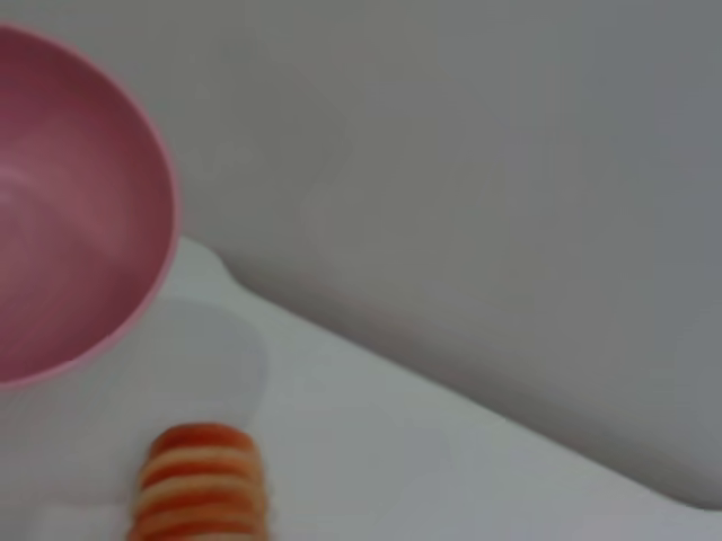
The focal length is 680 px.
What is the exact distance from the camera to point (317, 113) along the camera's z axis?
39.9 cm

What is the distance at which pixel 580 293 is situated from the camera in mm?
388

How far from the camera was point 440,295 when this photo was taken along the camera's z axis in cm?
44.1

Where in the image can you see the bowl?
(68,225)

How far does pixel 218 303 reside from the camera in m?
0.470

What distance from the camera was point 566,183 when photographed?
0.353 meters

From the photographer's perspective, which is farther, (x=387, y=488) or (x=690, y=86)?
(x=387, y=488)

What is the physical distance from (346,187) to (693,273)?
0.654 feet

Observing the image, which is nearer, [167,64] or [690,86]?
[690,86]

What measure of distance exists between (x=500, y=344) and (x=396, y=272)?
81 mm

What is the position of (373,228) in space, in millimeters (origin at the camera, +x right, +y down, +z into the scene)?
(3, -28, 432)

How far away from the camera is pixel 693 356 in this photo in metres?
0.374

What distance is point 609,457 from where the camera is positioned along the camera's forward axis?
17.73 inches

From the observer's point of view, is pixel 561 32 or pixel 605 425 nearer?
pixel 561 32

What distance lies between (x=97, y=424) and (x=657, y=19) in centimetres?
34.3

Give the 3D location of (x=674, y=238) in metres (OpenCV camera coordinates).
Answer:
(0.151, -0.017, 0.341)

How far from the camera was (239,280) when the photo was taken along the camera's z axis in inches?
20.46

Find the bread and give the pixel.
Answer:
(204, 479)

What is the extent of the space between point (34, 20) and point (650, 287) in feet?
1.348
